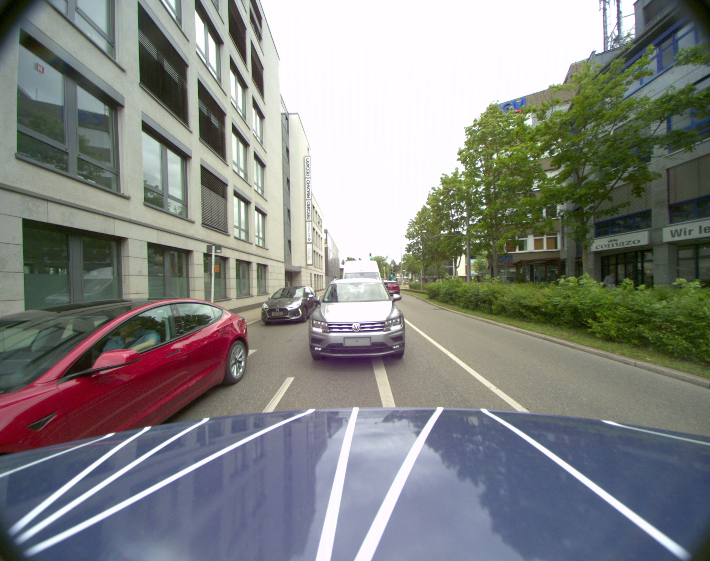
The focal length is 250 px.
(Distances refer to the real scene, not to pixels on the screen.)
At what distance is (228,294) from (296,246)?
55.1 feet

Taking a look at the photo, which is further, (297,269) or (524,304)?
(297,269)

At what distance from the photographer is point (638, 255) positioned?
16057 mm

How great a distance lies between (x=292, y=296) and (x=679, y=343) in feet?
38.4

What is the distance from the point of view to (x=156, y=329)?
9.09 ft

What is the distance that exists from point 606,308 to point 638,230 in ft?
42.7

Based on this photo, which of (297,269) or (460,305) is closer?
(460,305)

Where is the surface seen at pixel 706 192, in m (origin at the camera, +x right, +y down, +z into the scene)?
(15.33, -3.97, 10.92)

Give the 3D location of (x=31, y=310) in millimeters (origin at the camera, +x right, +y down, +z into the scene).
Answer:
(-6332, 530, 4861)

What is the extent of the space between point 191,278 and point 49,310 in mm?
4253

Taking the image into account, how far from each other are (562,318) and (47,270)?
12317 mm

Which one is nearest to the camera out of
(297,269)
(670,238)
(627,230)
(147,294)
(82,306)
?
(82,306)

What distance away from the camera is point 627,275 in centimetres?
1711

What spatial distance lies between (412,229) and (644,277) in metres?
29.3

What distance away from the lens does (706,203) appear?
1096 cm

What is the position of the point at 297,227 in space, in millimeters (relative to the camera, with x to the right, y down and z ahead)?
(-6626, -6322, 28105)

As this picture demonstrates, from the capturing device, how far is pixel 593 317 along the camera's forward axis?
5835 millimetres

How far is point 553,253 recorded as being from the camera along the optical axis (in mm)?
26248

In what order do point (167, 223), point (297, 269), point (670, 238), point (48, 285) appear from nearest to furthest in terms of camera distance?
point (48, 285), point (167, 223), point (670, 238), point (297, 269)

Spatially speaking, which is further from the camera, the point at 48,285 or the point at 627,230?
the point at 627,230

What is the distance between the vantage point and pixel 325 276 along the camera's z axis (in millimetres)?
47841

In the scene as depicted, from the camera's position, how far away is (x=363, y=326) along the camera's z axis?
4.32 metres

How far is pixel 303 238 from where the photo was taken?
2897cm
